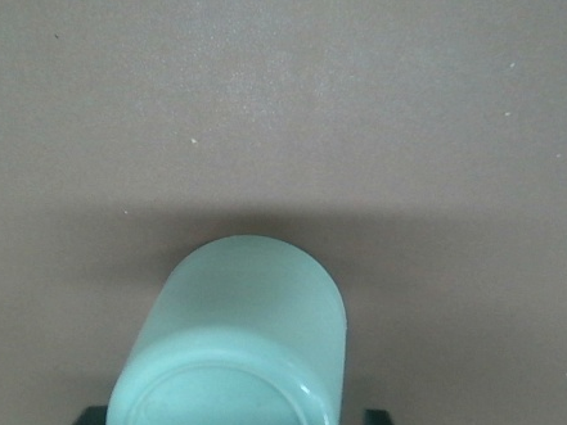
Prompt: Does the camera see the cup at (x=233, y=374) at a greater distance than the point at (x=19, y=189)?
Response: No

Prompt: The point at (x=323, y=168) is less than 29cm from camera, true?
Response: Yes

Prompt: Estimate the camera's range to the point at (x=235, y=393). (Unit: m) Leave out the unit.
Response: 0.111

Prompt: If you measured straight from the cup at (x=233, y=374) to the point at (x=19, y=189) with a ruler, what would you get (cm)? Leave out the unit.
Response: 12.8

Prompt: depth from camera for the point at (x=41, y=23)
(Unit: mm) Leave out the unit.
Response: 182

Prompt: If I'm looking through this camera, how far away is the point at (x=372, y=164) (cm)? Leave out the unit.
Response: 18.6

